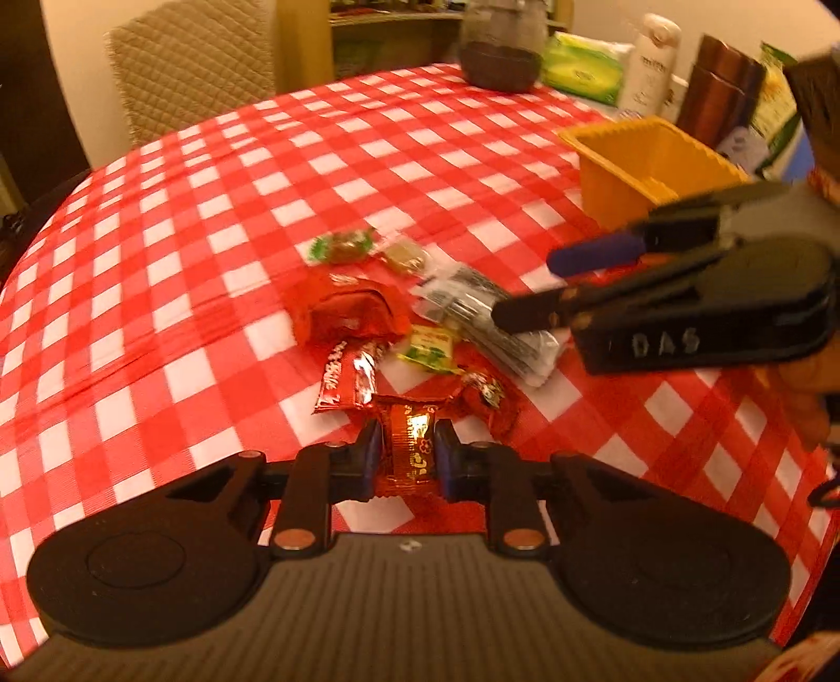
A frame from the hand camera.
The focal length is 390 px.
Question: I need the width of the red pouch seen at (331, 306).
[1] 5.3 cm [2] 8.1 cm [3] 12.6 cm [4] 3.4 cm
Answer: 4

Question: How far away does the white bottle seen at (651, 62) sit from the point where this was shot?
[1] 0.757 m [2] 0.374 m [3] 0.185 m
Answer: 2

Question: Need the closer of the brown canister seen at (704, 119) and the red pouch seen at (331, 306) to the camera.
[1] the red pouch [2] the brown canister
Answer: 1

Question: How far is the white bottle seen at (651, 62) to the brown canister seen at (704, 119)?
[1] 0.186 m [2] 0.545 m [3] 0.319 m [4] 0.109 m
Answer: 4

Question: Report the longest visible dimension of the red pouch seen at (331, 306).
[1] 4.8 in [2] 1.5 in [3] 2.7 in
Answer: 3

